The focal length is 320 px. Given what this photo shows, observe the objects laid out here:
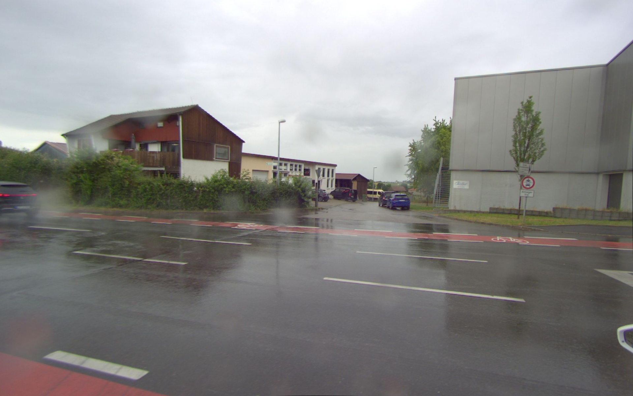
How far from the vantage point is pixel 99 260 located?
20114 millimetres

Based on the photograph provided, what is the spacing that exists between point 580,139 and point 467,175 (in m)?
7.92

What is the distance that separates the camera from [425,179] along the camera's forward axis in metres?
36.9

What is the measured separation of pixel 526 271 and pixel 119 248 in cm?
2218

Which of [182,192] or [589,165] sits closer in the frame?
[182,192]

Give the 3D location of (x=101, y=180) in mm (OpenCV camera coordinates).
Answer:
(-13510, -1179, 20152)

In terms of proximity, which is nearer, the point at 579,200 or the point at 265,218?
the point at 265,218

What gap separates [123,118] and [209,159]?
918 cm

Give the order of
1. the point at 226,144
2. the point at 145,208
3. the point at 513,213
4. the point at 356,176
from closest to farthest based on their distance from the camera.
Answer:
the point at 145,208, the point at 513,213, the point at 226,144, the point at 356,176

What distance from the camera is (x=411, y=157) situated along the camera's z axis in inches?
3067

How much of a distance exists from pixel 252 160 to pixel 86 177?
58.7ft

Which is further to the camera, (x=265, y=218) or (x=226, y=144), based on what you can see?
(x=226, y=144)

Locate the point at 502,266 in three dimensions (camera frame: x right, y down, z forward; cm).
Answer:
(1485, 511, 2618)

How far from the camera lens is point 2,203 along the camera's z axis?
44.4ft

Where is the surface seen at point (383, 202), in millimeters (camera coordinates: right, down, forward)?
(7440, 229, 37207)

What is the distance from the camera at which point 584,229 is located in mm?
12591

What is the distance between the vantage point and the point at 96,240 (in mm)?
20436

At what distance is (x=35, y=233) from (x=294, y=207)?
14.5 meters

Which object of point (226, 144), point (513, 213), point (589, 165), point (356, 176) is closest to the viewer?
point (513, 213)

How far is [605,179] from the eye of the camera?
912 inches

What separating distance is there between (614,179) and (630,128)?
404 centimetres

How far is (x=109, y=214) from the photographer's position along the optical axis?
1981cm

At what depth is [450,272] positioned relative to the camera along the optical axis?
2775 cm
